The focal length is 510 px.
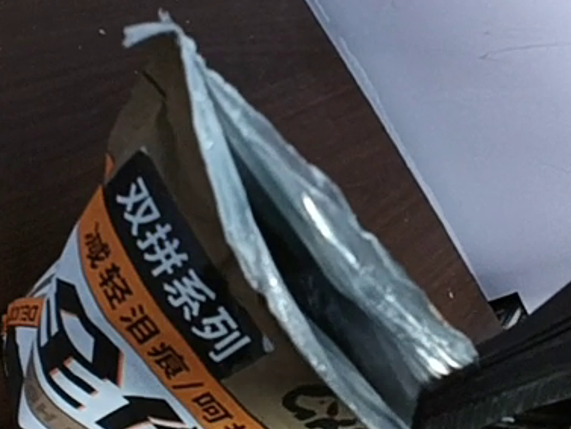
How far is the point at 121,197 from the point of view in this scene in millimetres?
142

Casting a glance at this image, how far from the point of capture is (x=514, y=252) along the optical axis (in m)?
0.680

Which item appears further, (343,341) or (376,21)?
(376,21)

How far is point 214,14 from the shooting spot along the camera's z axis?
55.4 centimetres

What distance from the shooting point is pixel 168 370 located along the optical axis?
0.141m

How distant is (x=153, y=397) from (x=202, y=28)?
467mm

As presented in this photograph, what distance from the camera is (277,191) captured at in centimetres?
10.9

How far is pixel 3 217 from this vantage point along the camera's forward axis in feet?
1.127

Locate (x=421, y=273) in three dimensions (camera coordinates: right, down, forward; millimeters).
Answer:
(165, 73, 602)

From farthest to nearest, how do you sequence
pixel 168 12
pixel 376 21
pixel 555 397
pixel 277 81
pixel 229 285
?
1. pixel 376 21
2. pixel 277 81
3. pixel 168 12
4. pixel 229 285
5. pixel 555 397

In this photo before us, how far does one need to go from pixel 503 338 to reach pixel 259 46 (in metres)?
0.528

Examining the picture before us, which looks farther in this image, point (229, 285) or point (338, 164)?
point (338, 164)

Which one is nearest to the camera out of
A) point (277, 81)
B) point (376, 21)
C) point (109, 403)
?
point (109, 403)

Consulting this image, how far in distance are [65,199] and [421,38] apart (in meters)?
0.502

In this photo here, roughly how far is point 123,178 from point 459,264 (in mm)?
593

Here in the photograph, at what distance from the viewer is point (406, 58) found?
67.5cm

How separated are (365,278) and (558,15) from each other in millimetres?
579

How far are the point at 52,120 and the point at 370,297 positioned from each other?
37.1cm

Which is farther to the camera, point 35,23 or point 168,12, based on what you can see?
point 168,12

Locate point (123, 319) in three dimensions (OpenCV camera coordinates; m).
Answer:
(-0.049, 0.031, 0.148)

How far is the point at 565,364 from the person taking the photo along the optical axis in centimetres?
9.6

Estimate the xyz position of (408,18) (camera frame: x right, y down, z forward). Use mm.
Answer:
(164, -269, 651)

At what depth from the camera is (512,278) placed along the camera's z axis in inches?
27.46
